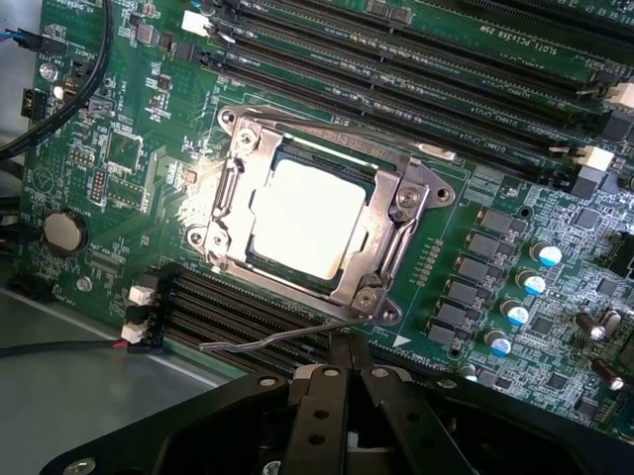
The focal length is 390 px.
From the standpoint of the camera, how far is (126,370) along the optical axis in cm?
17.8

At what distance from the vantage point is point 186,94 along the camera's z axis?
6.51 inches

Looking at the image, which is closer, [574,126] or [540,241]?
[574,126]

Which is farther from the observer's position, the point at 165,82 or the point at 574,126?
the point at 165,82

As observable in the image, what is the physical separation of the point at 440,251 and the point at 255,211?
0.08m

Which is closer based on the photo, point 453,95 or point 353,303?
point 453,95

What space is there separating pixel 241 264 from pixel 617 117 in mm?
148

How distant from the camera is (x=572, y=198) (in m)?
0.15

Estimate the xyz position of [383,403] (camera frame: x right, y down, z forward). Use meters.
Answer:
(0.015, 0.037, 0.089)

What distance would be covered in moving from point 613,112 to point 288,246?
122 mm

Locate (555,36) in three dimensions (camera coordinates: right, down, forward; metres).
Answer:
(0.083, -0.072, 0.134)

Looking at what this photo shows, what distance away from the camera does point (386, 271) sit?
0.528 feet

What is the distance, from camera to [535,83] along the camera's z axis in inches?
5.41

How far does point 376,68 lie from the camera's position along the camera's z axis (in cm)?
14.7

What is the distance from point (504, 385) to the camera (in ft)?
0.55

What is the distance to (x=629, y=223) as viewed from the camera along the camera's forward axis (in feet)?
0.47

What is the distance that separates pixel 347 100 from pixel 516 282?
3.91 inches

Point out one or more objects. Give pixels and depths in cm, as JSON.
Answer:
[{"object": "metal-framed socket", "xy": [415, 193], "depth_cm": 15.1}, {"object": "green motherboard", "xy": [108, 159], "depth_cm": 17.9}, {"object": "small flat square cpu", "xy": [301, 218], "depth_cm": 16.0}]
